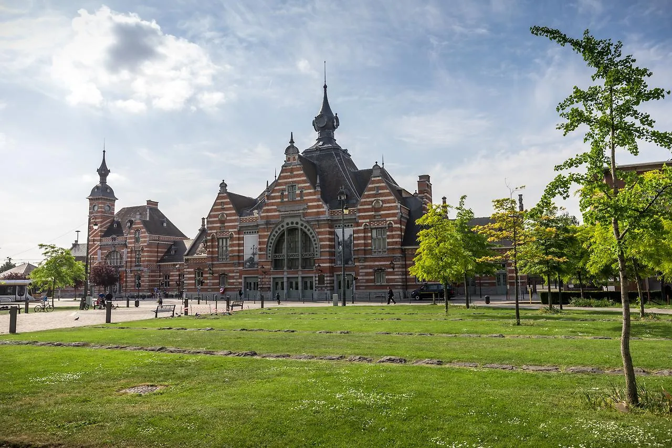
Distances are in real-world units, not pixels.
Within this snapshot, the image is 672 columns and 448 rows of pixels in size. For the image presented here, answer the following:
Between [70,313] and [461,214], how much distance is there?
1186 inches

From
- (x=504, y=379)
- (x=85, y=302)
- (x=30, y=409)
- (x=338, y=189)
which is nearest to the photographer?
(x=30, y=409)

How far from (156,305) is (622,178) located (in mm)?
48041

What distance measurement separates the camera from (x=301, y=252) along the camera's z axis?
59719 millimetres

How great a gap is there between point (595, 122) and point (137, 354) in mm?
13179

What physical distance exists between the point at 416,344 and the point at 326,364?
175 inches

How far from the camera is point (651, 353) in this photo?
1338 cm

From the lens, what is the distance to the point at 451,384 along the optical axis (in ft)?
32.4

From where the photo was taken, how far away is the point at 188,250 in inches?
2867

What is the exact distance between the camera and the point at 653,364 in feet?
38.9

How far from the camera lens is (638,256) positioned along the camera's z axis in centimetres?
2284

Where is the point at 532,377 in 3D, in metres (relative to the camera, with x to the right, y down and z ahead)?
(4.11, 3.22, 10.50)

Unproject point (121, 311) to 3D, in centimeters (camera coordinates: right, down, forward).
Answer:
(-1722, 698, 4012)

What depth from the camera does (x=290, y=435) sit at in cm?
726

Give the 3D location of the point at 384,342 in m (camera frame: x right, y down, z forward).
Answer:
(1.59, 3.91, 16.58)

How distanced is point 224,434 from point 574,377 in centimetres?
733

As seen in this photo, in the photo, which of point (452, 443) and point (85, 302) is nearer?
point (452, 443)

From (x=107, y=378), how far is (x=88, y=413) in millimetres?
2882

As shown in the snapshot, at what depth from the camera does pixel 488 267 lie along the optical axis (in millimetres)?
38906

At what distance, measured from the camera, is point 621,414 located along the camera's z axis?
802 centimetres

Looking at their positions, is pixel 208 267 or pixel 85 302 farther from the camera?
pixel 208 267

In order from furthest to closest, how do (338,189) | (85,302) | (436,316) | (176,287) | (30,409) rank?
(176,287), (338,189), (85,302), (436,316), (30,409)

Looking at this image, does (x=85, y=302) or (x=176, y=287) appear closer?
(x=85, y=302)
